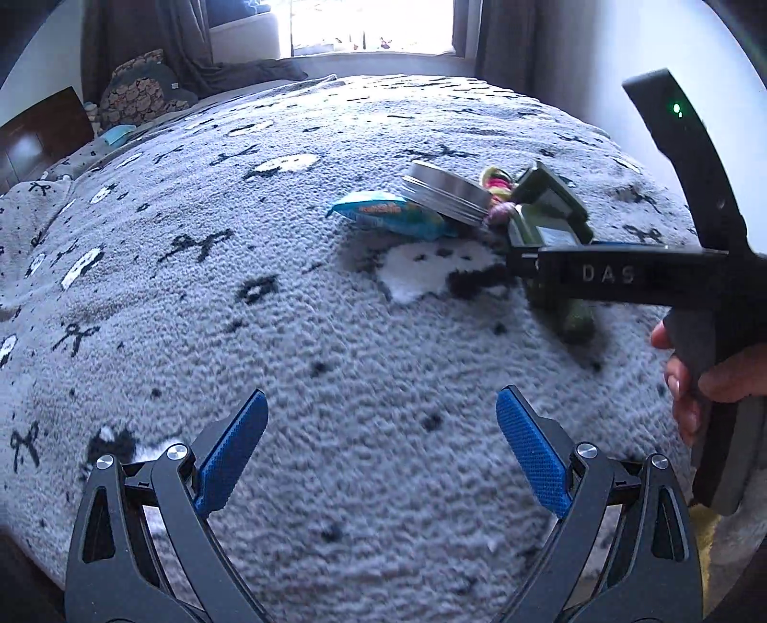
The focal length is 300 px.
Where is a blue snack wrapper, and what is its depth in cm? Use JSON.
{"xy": [371, 208], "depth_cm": 19.7}
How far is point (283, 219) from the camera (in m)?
0.235
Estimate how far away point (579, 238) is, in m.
0.202
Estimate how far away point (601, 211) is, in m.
0.256
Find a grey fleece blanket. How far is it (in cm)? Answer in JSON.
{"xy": [190, 275], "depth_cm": 19.5}
